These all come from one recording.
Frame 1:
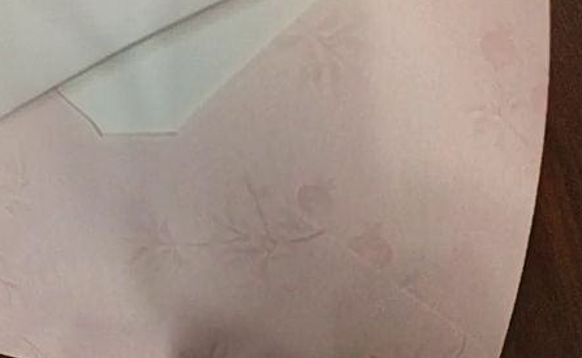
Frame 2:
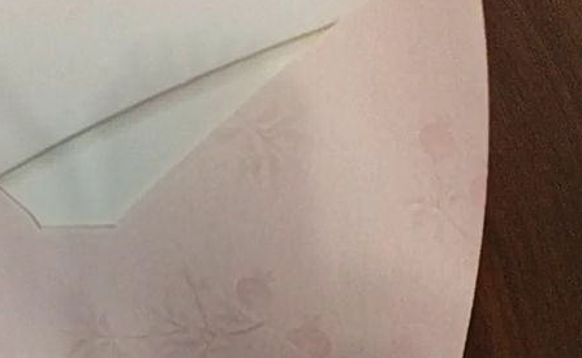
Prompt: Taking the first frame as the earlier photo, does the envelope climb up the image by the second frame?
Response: no

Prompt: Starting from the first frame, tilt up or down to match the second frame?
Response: up

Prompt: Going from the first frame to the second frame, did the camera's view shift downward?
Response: no

